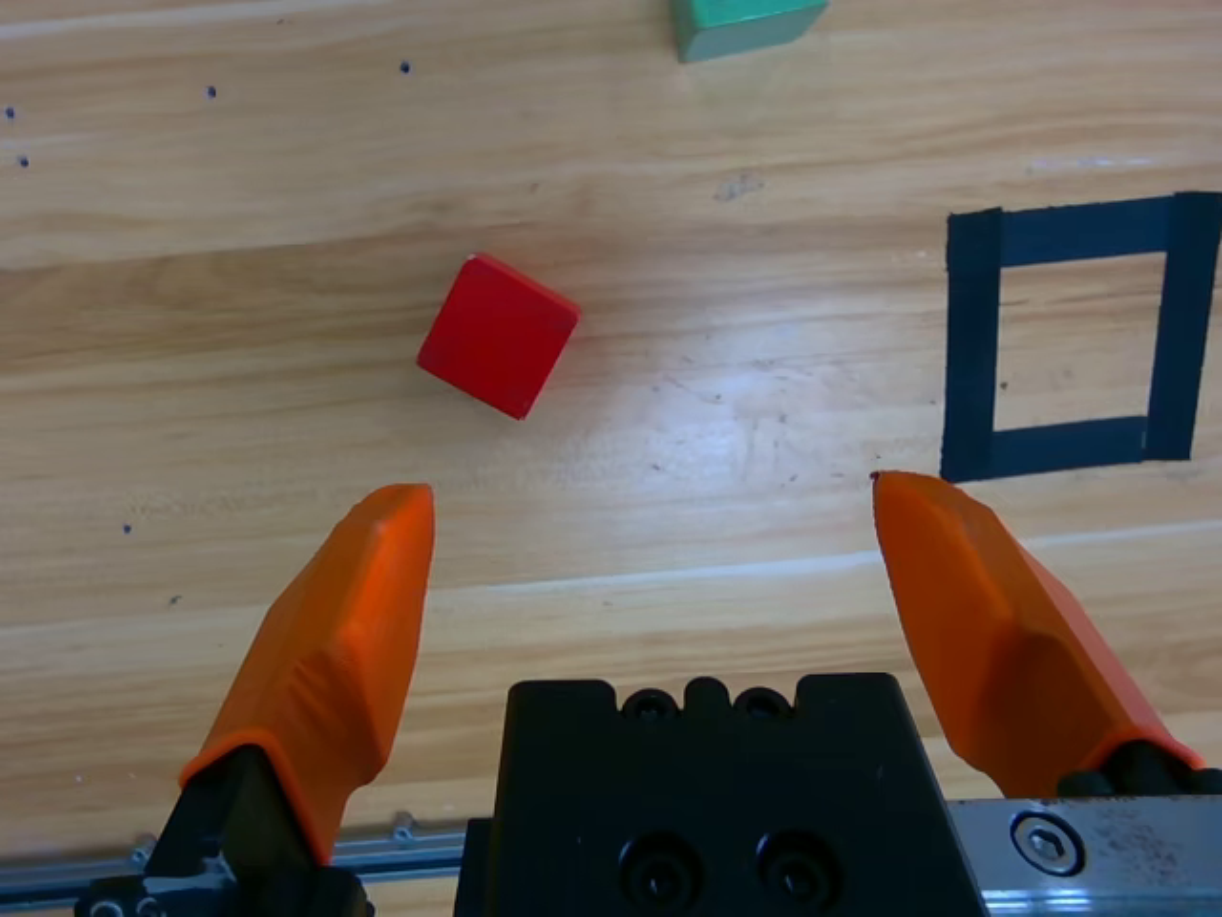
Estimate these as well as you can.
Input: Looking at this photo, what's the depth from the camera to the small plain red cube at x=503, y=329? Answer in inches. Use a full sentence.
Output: The distance from the camera to the small plain red cube at x=503, y=329 is 9.5in.
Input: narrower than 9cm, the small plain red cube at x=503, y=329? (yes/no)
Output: Yes
